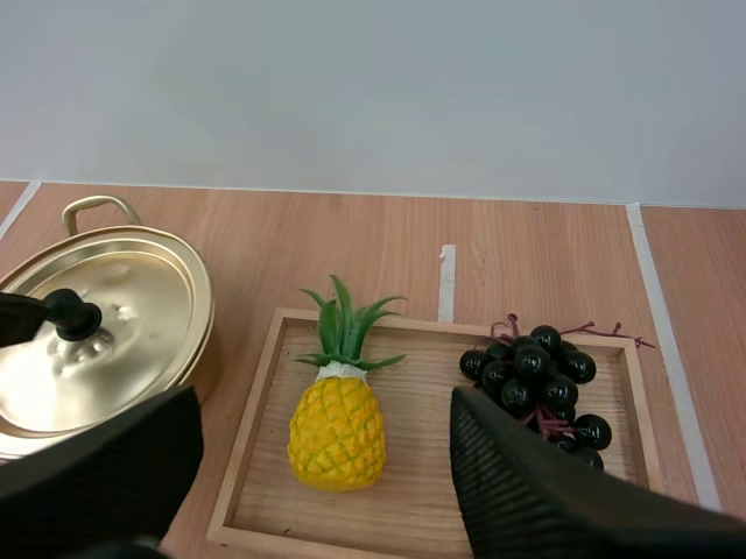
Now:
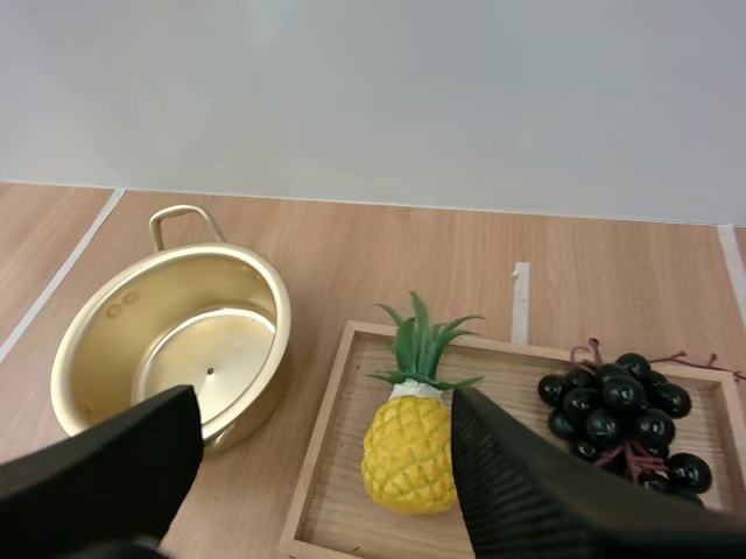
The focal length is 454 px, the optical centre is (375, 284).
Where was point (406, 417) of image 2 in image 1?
[328, 397]
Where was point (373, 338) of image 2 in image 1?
[302, 324]
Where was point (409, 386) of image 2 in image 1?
[333, 367]
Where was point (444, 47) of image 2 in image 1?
[359, 32]
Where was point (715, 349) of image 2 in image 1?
[621, 318]
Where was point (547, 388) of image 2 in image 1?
[468, 363]
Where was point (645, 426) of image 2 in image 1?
[551, 392]
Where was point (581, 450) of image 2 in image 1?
hidden
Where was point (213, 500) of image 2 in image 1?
hidden
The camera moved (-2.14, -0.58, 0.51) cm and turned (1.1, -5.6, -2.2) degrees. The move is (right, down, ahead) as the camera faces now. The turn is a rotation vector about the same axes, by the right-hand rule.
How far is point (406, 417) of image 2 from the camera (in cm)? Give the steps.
Same point in image 1: (328, 397)
Lens distortion: small
Without the rotation = (328, 397) rotated by (-1.1, 5.6, 2.2) degrees = (368, 405)
Parallax in x = 368 - 406 = -38 px
Pixels from centre = 368 - 375 = -7 px
Depth = (focal length * move right - pixels from centre * move ahead) / parallax = (454 * (-2.14) - (-7) * 0.51) / (-38) = (-971.56 - (-3.57)) / (-38) = -967.99 / (-38) = 25.5 cm
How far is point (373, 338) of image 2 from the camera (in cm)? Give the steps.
Same point in image 1: (302, 324)
Lens distortion: small
Without the rotation = (302, 324) rotated by (-1.1, 5.6, 2.2) degrees = (345, 330)
Parallax in x = 345 - 373 = -28 px
Pixels from centre = 345 - 375 = -30 px
Depth = (focal length * move right - pixels from centre * move ahead) / parallax = (454 * (-2.14) - (-30) * 0.51) / (-28) = (-971.56 - (-15.3)) / (-28) = -956.26 / (-28) = 34.2 cm
